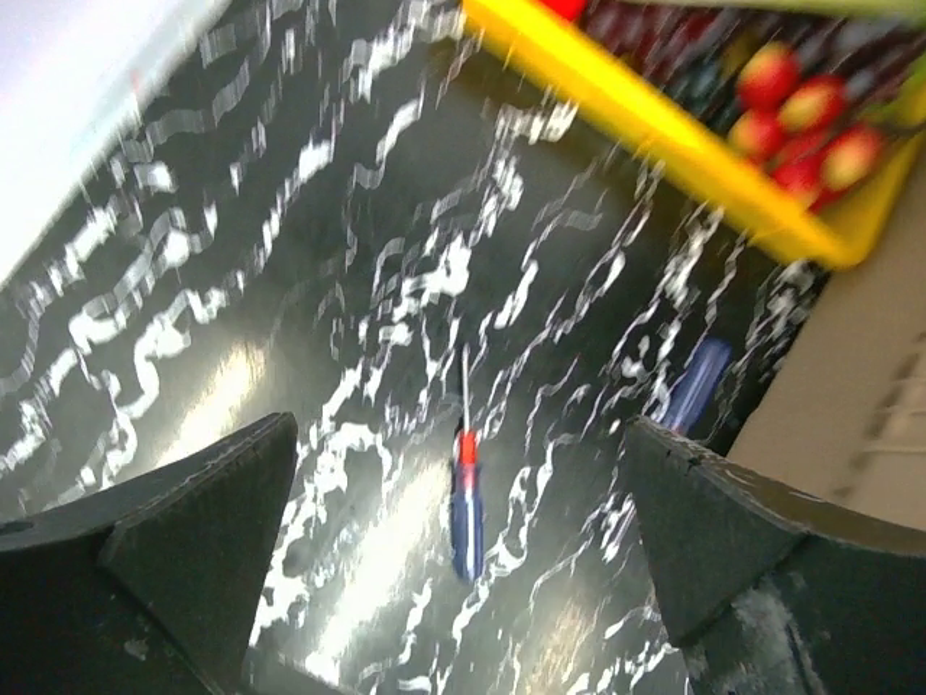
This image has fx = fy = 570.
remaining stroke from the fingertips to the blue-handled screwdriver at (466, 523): 3.3 in.
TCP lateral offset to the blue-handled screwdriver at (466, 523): Right by 0.1 in.
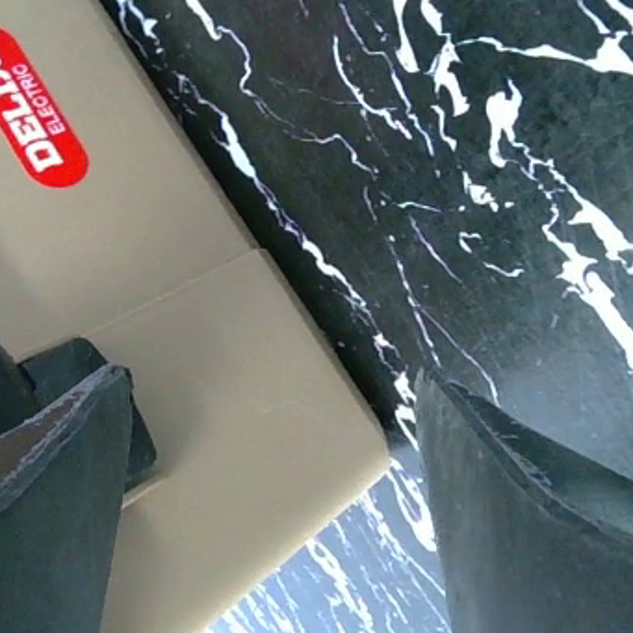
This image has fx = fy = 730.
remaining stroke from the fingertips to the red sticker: 6.2 in.
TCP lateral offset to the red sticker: Left by 4.0 in.
